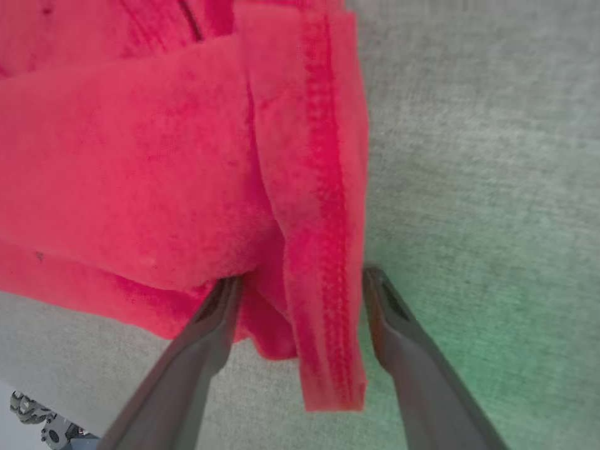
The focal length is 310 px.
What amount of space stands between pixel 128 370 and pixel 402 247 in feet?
0.431

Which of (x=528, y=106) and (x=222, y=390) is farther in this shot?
(x=222, y=390)

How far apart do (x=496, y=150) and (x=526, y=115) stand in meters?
0.010

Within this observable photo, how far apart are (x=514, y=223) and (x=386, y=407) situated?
68 mm

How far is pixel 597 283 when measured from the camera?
0.250ft

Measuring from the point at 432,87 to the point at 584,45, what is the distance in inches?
1.33

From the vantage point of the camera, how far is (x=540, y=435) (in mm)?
87

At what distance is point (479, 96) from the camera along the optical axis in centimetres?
7.6

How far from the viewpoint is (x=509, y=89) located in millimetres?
74

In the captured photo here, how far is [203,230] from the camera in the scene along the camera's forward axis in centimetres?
8.7

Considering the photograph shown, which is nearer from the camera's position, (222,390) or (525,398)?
(525,398)

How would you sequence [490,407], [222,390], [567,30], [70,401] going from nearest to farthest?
[567,30]
[490,407]
[222,390]
[70,401]

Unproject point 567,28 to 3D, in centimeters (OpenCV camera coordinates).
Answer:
(6.2, -4.5, 6.9)

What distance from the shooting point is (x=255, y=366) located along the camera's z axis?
0.113 meters

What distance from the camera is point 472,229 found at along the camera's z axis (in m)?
0.082

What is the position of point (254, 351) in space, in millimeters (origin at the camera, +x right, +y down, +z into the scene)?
(-16, 46, 111)

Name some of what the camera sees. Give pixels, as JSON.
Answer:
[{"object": "garment", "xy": [84, 156]}]

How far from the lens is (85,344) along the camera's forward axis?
14.4cm
